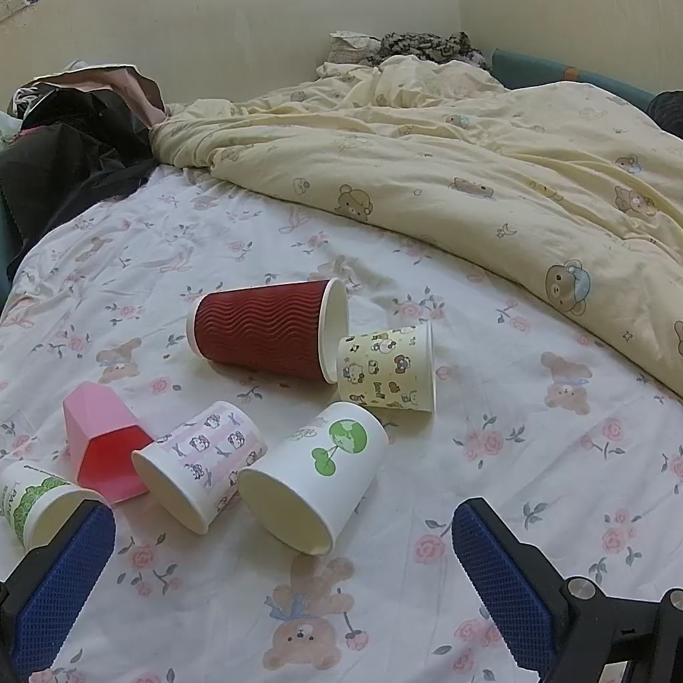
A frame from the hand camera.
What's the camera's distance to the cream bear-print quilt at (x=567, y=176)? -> Approximately 43.1 cm
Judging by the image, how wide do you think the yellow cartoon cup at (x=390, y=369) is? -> Approximately 6.9 cm
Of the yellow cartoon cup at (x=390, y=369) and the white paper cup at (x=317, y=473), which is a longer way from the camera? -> The yellow cartoon cup
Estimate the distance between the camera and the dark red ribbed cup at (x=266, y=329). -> Approximately 31.6 cm
